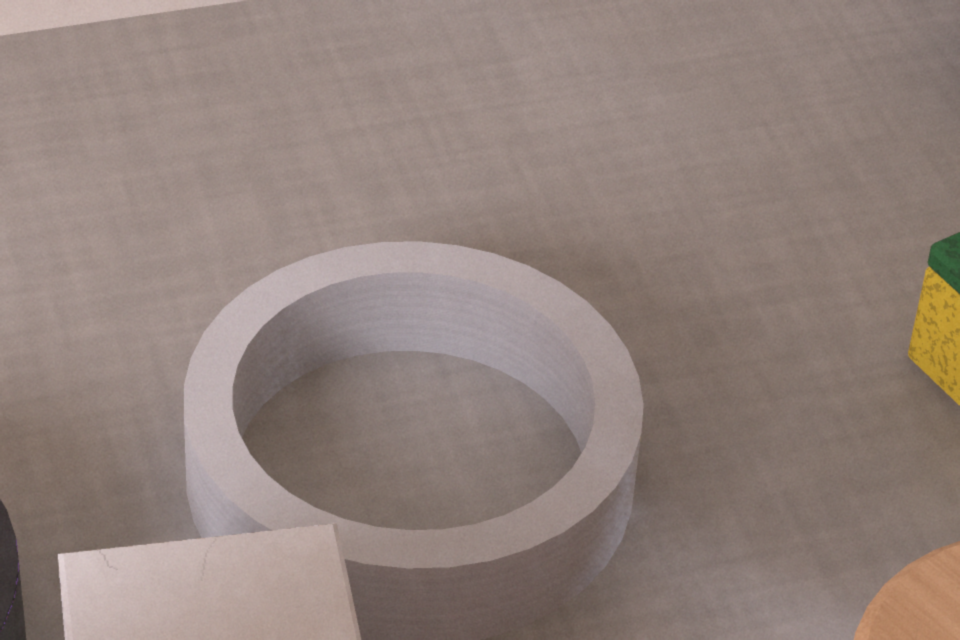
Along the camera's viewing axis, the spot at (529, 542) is 554 mm out.
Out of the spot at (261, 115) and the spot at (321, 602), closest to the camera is the spot at (321, 602).
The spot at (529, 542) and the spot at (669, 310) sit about 104 mm from each other.
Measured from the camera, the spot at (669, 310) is 640 mm away.
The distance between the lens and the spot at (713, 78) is 703 mm.
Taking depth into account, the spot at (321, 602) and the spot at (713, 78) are 245 mm apart.
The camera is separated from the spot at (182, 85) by 691 mm.
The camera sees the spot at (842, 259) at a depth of 656 mm.
